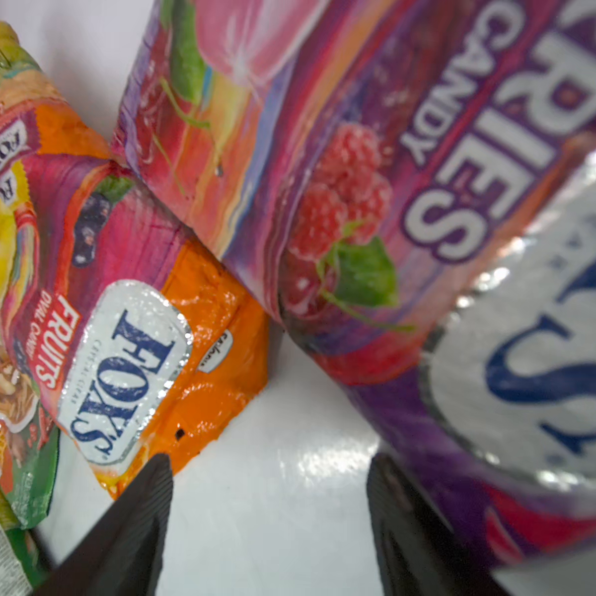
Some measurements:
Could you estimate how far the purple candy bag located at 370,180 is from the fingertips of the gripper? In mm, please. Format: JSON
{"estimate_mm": 79}
